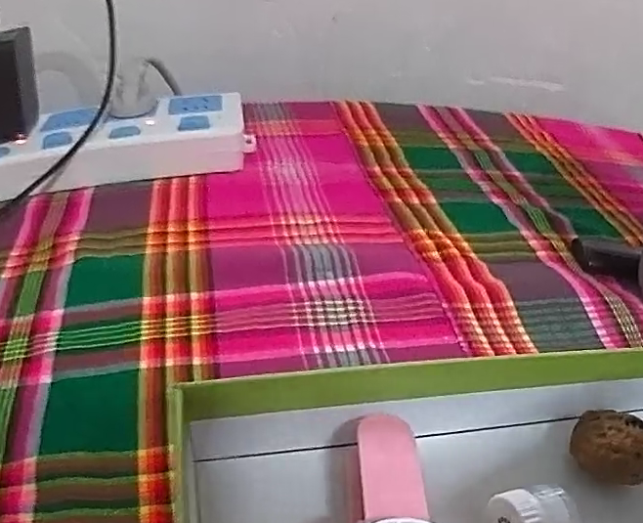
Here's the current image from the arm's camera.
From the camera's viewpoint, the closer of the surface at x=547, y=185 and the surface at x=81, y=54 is the surface at x=547, y=185.
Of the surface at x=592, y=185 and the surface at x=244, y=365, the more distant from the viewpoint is the surface at x=592, y=185.
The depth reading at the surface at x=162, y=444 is 7.4 inches.
